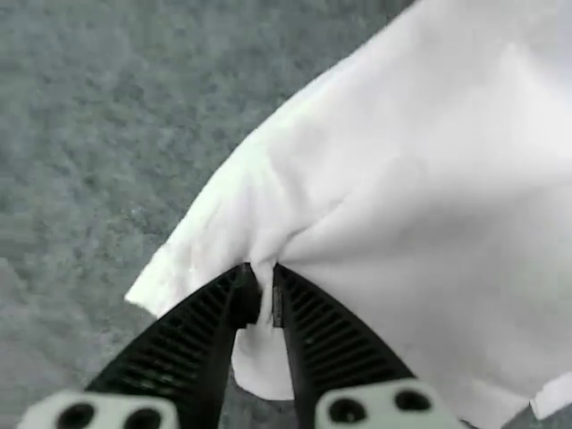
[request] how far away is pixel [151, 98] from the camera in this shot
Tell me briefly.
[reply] Pixel [151, 98] is at a depth of 4.8 inches.
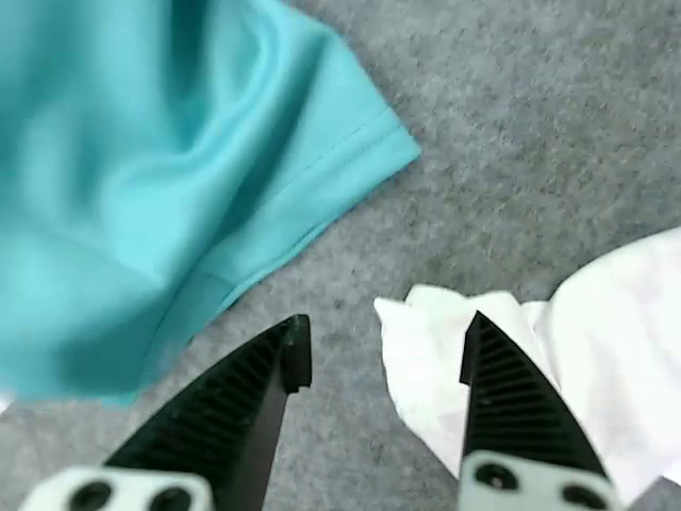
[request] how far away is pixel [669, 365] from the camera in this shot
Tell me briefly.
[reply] Pixel [669, 365] is at a depth of 7.3 inches.
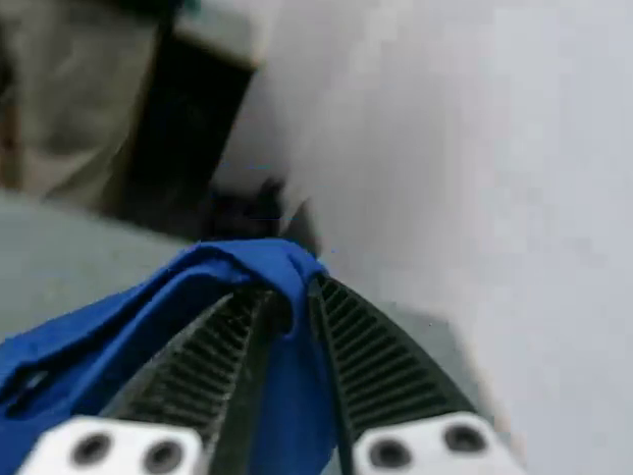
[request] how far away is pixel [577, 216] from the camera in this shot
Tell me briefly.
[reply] Pixel [577, 216] is at a depth of 24.0 inches.
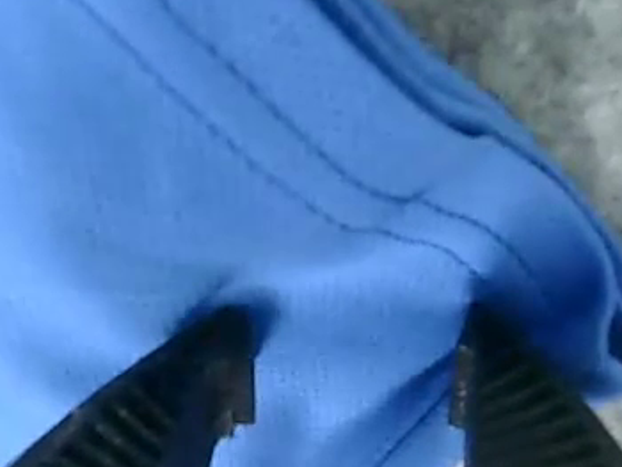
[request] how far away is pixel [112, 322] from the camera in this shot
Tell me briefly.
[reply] Pixel [112, 322] is at a depth of 4.8 inches.
